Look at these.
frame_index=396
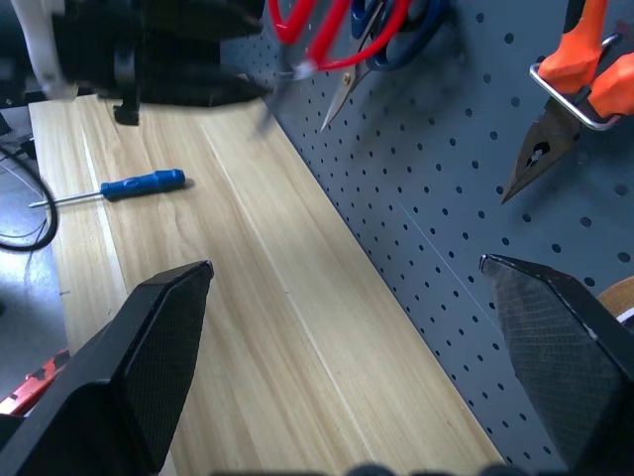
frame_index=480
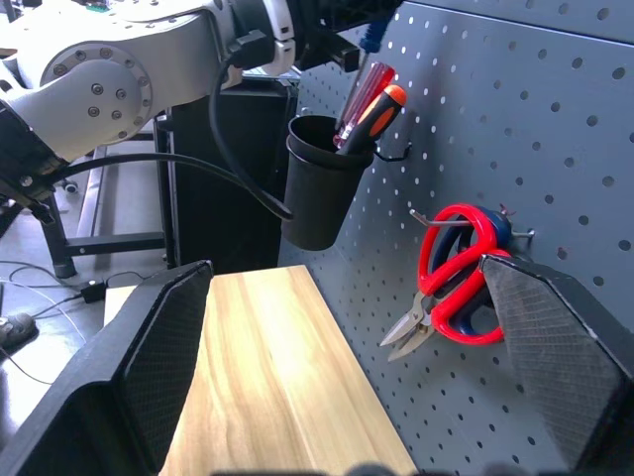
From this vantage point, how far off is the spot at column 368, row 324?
44.8 cm
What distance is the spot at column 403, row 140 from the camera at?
34.3 cm
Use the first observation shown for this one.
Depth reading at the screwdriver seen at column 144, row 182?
42.6 cm
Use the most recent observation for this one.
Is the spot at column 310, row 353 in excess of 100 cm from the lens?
No
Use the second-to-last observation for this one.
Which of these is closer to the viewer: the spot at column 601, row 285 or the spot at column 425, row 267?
The spot at column 601, row 285
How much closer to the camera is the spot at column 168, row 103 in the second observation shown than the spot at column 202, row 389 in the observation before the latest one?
8.3 cm
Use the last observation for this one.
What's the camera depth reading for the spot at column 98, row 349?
6.5 cm
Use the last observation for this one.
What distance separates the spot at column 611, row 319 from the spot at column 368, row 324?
38.8 cm
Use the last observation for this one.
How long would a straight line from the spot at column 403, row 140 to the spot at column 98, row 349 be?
31.9 cm
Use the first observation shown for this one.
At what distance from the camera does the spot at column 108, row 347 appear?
6.5 cm
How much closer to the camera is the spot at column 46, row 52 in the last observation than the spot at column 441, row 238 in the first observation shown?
11.3 cm
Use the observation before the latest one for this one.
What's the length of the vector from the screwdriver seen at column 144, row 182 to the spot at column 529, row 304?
42.0 cm
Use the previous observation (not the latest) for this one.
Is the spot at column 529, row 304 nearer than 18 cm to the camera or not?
Yes
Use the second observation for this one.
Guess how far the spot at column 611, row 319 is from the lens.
6.9 cm
